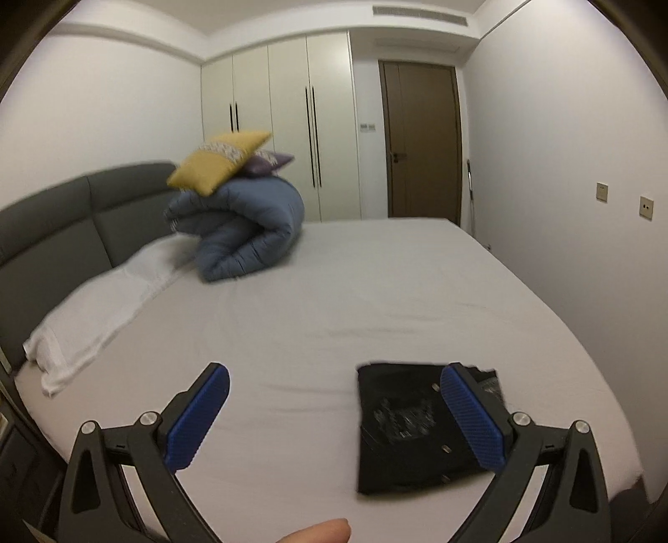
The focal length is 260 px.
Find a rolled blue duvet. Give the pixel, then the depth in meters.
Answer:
(246, 234), 1.089 meters

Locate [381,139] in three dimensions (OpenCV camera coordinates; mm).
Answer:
(620, -1812, 2757)

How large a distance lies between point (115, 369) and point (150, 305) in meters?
0.397

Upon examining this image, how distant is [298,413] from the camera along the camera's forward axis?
0.457 m

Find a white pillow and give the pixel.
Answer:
(100, 309)

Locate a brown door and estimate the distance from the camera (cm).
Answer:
(421, 142), 273.7 cm

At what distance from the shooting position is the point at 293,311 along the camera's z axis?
2.592ft

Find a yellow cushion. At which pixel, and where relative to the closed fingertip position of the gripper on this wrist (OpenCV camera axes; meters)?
(217, 163), offset (-0.538, -0.621, 0.910)

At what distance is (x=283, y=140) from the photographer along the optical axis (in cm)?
248.9

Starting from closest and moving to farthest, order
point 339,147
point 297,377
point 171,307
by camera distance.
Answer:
point 297,377
point 171,307
point 339,147

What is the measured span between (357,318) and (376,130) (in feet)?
9.393

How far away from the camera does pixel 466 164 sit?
2.832m

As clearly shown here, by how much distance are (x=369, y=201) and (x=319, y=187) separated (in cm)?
71.5

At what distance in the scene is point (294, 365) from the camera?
0.584 meters

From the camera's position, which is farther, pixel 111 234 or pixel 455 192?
pixel 455 192

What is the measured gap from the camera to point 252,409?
466 mm

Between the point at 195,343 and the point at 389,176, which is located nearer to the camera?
the point at 195,343

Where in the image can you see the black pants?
[401,430]

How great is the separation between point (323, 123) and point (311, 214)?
3.487 ft

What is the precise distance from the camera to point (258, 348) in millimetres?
642

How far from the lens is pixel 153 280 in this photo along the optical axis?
105.2 cm

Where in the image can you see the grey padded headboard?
(75, 217)

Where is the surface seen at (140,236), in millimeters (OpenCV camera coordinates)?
(-1250, -334, 1331)
